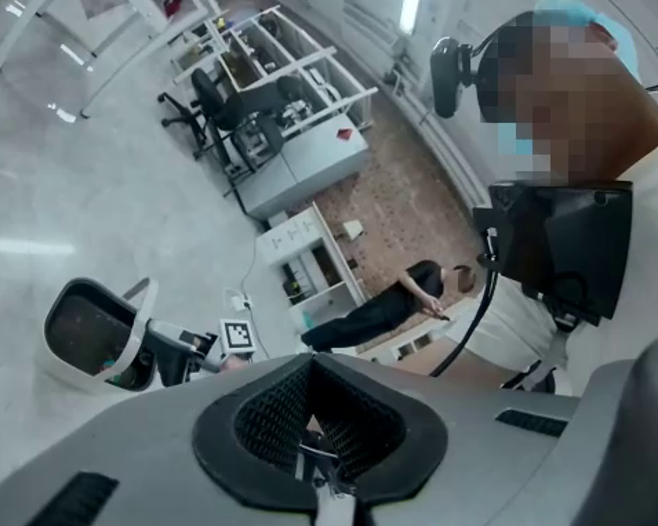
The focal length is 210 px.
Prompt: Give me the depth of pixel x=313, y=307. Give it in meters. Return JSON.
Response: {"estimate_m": 2.148}

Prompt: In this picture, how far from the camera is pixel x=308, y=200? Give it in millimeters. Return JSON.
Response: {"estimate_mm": 2534}

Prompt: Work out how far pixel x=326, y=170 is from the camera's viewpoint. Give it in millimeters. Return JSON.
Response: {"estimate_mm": 1992}

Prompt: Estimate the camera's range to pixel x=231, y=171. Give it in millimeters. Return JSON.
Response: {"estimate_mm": 1938}

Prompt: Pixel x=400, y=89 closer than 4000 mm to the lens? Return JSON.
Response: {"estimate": true}

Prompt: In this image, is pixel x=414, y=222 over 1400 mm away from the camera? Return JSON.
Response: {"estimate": true}

